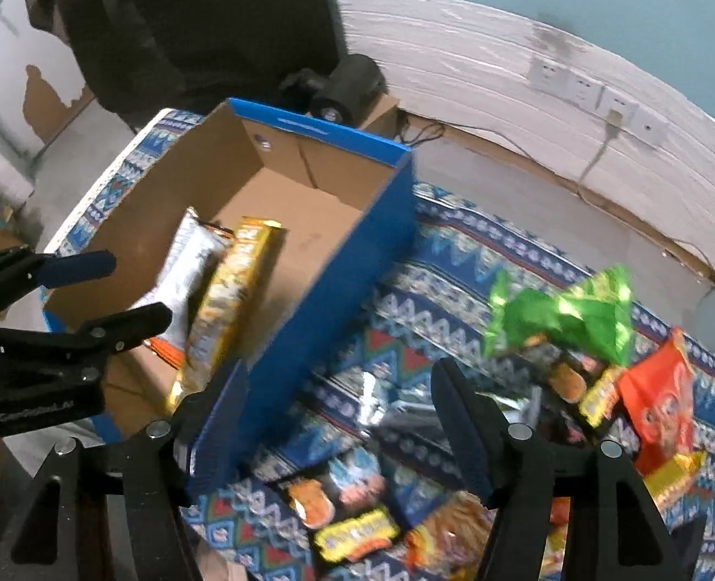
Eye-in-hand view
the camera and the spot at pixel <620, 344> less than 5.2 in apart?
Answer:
No
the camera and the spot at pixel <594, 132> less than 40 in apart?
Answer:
Yes
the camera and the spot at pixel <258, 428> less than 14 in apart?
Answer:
Yes
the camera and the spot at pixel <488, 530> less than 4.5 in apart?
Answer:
No
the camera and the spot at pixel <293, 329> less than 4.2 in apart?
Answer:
No
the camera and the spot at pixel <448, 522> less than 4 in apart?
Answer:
No
